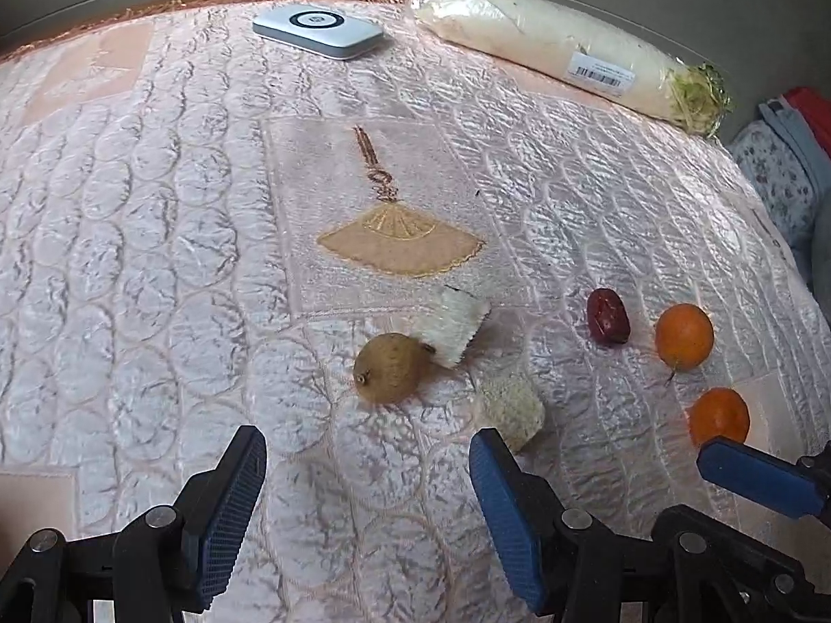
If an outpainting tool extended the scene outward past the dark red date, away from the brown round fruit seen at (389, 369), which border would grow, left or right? right
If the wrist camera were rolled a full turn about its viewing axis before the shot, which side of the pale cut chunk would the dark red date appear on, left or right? right
